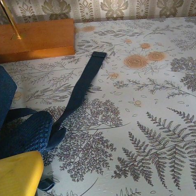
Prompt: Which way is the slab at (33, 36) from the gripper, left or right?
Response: Left

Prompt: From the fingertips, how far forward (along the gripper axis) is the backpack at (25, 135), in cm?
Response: Approx. 4.8 centimetres

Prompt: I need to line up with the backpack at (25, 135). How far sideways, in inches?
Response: 3.4 inches left

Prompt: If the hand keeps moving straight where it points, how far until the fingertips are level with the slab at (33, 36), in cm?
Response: Approx. 26.1 centimetres

